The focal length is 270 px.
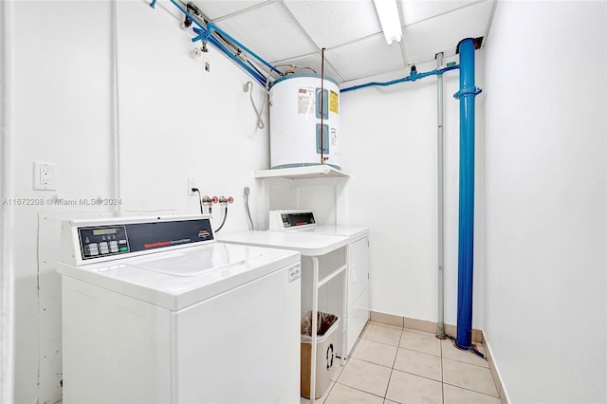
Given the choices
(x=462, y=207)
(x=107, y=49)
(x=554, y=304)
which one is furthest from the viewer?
(x=462, y=207)

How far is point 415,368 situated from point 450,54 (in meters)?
2.47

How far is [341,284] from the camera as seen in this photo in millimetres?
1935

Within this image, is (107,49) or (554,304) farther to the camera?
(107,49)

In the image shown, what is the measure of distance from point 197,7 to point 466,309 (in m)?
2.85

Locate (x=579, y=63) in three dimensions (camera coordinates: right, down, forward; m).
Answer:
(0.80, -0.40, 0.77)

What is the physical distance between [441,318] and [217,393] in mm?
2062

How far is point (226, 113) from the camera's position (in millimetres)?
2018

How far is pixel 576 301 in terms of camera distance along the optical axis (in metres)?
0.78

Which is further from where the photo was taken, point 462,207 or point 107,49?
point 462,207

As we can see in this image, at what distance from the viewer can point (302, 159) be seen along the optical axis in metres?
2.21

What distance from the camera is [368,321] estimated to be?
8.33ft

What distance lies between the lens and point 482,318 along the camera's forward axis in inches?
82.6

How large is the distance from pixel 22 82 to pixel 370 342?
8.36 feet

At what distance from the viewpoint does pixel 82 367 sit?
3.06 ft

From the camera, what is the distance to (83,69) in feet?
3.92

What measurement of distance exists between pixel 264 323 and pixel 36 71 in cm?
133

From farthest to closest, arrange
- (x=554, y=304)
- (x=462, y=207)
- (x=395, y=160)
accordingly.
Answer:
(x=395, y=160) → (x=462, y=207) → (x=554, y=304)

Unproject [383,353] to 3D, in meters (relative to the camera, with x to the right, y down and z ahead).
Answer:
(0.61, 1.15, 2.02)

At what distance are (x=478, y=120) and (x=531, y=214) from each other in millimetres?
1294

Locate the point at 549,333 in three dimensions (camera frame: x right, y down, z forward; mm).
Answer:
(867, 463, 938)

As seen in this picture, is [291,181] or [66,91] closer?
[66,91]

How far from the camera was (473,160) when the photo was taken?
2.06 meters
